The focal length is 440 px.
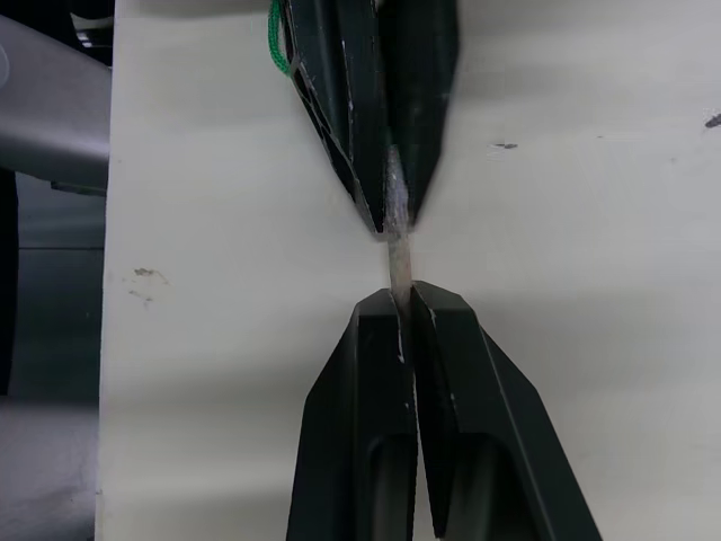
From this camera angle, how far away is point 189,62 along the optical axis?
0.384 ft

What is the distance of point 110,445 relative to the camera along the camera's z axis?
0.094m

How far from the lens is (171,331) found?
10.1cm

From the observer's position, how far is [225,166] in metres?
0.110

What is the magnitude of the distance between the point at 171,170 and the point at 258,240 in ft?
0.096

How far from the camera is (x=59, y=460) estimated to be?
235mm

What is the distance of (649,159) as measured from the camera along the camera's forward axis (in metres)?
0.117

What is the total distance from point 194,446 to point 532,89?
0.122 meters

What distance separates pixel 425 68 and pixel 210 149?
0.184 feet

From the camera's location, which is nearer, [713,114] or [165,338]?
[165,338]

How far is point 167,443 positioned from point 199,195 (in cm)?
5.8

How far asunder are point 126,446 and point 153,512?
0.049 feet

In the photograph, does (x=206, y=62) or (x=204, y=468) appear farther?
(x=206, y=62)

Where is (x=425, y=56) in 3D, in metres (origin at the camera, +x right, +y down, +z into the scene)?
(0.014, -0.046, 0.095)

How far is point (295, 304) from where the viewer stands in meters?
0.103

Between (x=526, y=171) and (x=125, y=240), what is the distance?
0.332 ft

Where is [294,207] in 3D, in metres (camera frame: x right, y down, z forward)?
(-0.016, -0.014, 0.107)

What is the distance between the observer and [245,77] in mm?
115

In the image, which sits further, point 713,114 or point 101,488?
point 713,114

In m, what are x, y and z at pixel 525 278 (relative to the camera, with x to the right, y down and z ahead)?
(0.040, 0.003, 0.106)

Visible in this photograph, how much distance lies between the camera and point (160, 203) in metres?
0.108
